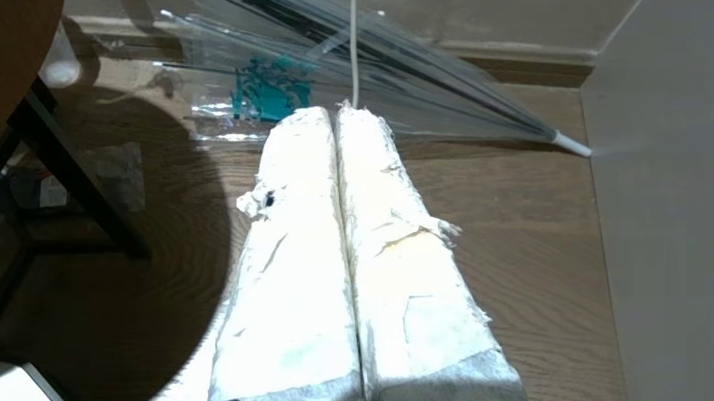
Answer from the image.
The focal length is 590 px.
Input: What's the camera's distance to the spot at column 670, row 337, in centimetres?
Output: Approx. 62.9 centimetres
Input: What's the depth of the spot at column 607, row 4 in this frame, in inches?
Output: Approx. 28.9 inches
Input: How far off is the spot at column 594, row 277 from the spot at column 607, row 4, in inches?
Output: Approx. 13.2 inches
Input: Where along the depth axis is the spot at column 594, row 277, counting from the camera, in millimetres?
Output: Approx. 760 millimetres
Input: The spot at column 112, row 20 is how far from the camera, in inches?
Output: Approx. 30.9 inches
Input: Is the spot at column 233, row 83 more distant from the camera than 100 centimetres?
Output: No
